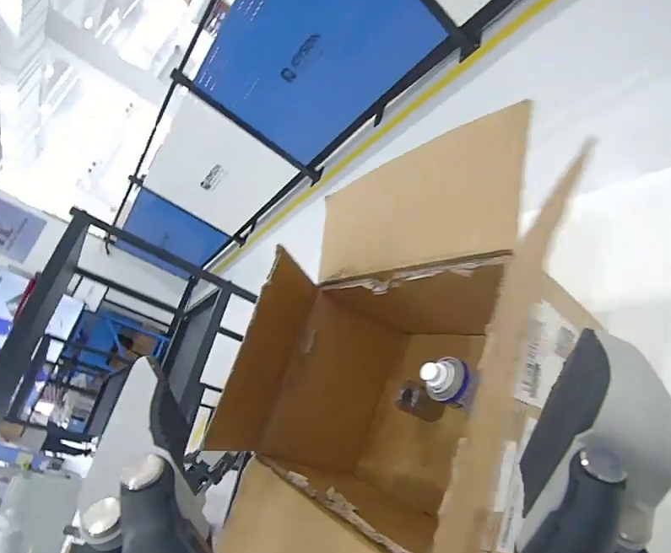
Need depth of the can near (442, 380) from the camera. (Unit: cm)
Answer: 41.4 cm.
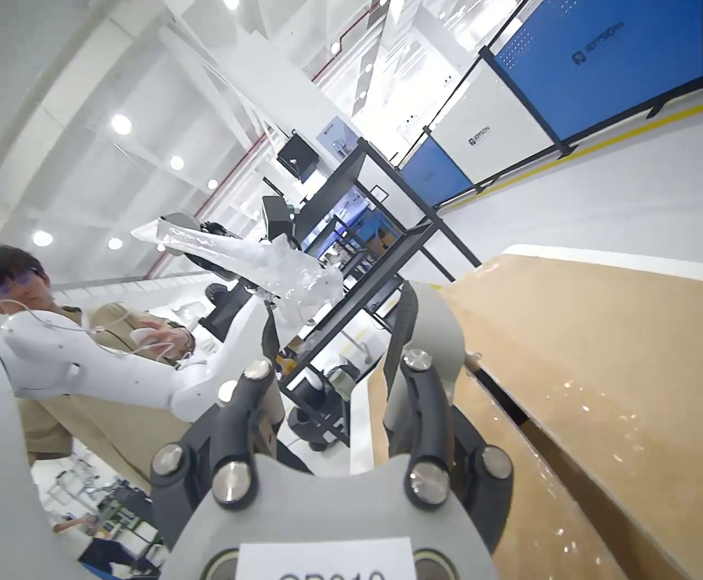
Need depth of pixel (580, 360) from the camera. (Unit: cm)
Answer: 13.5 cm.
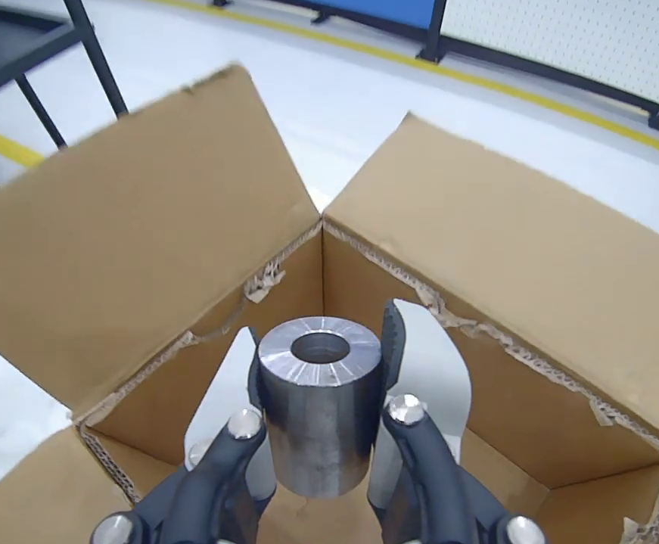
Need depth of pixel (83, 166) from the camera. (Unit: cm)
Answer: 21.5 cm.
